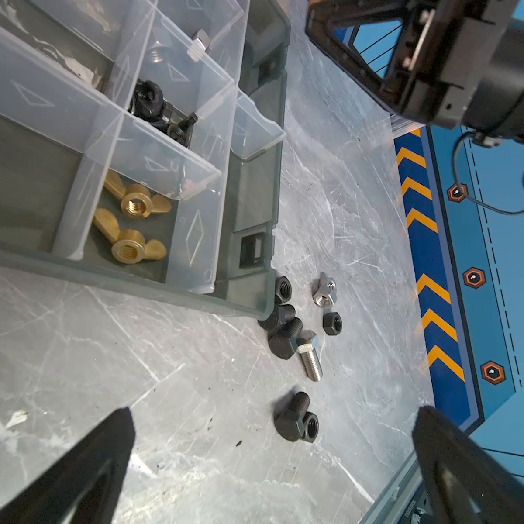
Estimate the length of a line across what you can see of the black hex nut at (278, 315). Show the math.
Real span ≈ 3.6 cm
Opposite edges: (262, 327), (292, 306)
Span in pixels = √((292 − 262)² + (327 − 306)²) = 37 px
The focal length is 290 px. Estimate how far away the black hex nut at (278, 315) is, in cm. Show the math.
Distance = focal length × real span ÷ span in pixels = 290 × 3.6 ÷ 37 = 28.2 cm
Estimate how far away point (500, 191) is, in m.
0.664
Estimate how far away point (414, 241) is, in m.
0.763
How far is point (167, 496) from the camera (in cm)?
18.7
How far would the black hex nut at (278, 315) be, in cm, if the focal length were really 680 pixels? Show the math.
Distance = focal length × real span ÷ span in pixels = 680 × 3.6 ÷ 37 = 66.2 cm
